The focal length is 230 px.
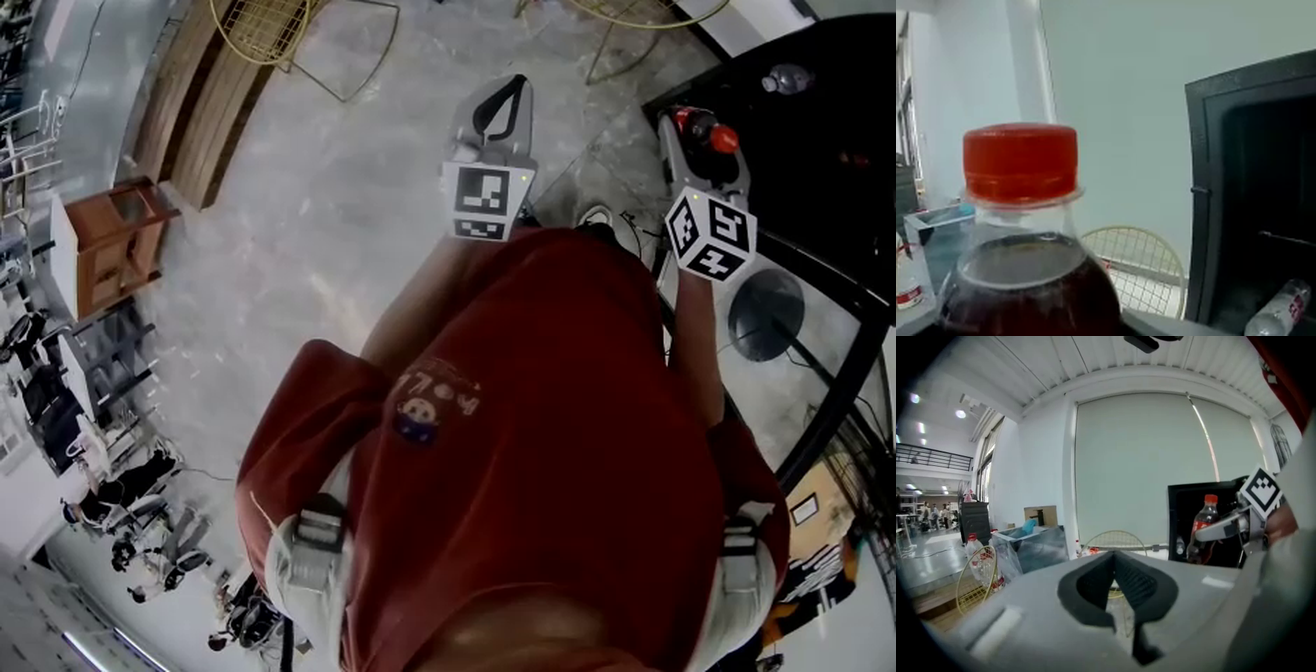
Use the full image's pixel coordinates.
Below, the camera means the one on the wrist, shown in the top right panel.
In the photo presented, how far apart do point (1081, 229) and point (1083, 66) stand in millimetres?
831

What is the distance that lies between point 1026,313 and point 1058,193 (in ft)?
0.14

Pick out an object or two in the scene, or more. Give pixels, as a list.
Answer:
- water bottle (1275,312)

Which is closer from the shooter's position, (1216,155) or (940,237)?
(1216,155)

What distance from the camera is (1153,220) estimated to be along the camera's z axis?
0.97 metres

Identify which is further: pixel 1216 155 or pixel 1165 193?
pixel 1165 193

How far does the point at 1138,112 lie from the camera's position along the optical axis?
0.97 m

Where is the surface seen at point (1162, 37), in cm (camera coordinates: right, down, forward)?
(23.6, -49.5, 87.5)

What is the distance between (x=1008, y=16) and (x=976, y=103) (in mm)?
583

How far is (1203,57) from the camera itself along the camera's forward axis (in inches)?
31.72

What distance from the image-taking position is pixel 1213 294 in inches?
10.56

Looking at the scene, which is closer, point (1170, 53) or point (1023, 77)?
point (1170, 53)

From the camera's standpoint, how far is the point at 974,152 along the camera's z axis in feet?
0.22

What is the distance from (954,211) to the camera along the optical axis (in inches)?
43.46

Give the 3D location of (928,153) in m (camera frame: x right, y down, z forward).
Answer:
(-1.874, -0.207, 2.000)

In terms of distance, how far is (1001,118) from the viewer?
1.17 meters

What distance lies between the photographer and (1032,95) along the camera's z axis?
115.2 cm

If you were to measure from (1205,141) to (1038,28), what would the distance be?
1.32 metres
